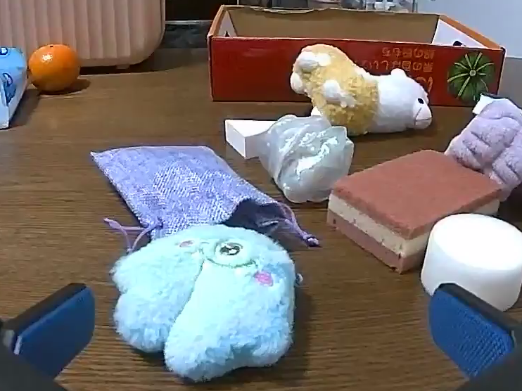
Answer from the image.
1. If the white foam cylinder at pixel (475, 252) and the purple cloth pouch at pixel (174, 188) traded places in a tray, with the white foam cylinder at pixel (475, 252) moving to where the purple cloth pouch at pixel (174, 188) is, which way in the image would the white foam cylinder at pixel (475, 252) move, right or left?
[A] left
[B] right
[A] left
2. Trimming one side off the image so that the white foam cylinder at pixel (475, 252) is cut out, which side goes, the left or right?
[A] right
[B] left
[A] right
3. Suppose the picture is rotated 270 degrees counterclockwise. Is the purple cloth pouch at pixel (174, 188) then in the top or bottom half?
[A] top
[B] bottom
[A] top
